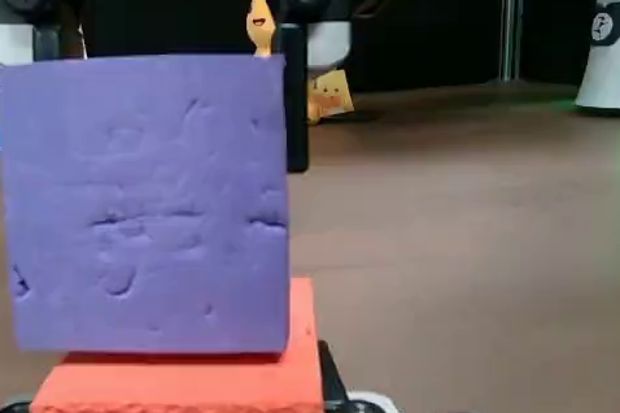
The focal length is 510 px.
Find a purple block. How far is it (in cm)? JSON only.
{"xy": [143, 164], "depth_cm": 9.3}
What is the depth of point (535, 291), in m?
0.248
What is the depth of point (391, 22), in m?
1.286
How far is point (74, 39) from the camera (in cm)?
14.7
